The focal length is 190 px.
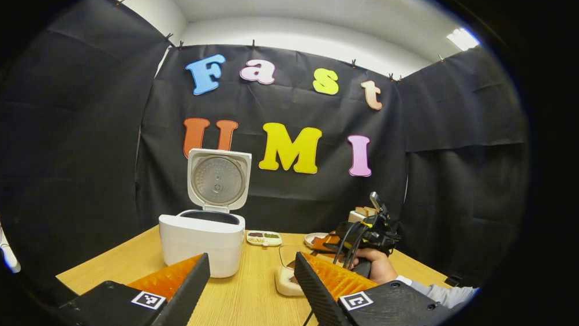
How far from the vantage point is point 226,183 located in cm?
58.8

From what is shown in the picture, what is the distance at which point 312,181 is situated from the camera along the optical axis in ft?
3.282

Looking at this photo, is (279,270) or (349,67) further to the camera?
(349,67)

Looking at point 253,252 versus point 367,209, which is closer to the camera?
point 253,252

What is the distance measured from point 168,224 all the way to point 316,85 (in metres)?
1.077

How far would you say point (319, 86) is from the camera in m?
1.030

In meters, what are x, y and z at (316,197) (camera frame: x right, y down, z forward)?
(0.151, 0.213, 1.001)

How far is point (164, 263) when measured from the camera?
34.8cm

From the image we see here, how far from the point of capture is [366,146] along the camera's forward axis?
3.471ft

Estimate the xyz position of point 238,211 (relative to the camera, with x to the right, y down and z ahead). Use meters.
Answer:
(-0.260, 0.288, 0.900)

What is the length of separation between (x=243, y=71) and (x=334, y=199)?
99.6 centimetres

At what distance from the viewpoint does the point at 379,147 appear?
1.075m

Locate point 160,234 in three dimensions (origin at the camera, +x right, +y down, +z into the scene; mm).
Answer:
(-290, 185, 314)

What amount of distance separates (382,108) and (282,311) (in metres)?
1.302

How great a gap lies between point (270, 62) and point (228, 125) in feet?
1.758

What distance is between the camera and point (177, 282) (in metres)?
0.075

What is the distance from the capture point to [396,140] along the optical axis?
105.2cm

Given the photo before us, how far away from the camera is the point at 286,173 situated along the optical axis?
97.1 centimetres

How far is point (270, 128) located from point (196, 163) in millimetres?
503

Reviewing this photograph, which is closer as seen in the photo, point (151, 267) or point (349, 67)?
point (151, 267)

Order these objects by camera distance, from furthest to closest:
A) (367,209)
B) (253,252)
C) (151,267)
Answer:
(367,209)
(253,252)
(151,267)

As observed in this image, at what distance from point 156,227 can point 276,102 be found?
931mm

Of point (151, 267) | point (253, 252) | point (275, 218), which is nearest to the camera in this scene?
point (151, 267)
